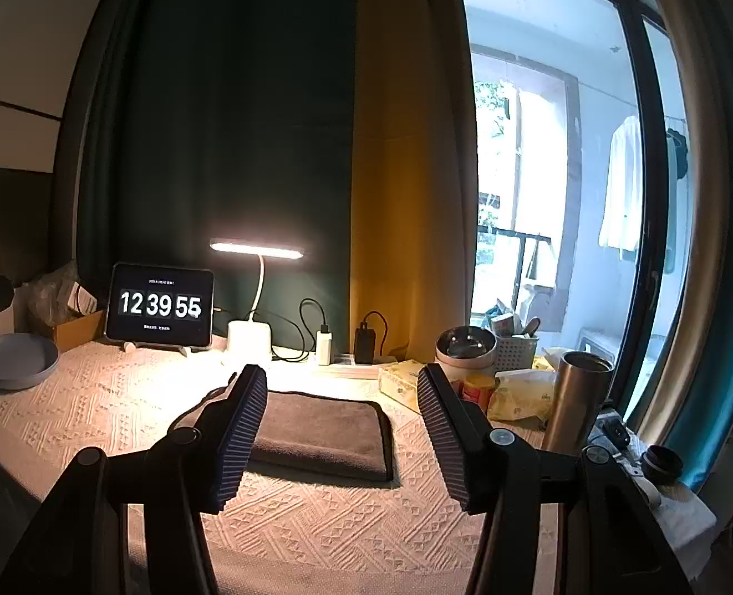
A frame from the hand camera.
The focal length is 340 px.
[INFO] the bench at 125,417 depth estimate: 15.3 inches
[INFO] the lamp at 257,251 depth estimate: 21.6 inches
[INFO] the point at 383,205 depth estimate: 27.1 inches
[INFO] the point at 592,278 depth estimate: 84.4 inches
